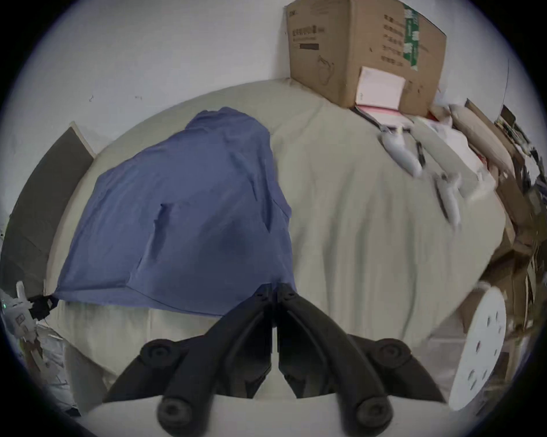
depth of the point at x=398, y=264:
170 mm
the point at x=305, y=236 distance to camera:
206 mm
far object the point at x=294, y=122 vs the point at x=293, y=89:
the point at x=293, y=89
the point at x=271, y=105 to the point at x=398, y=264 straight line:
536 mm
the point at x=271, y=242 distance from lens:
197 mm
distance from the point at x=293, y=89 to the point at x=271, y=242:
686 mm
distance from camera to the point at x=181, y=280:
179 mm
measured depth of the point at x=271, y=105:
450 mm
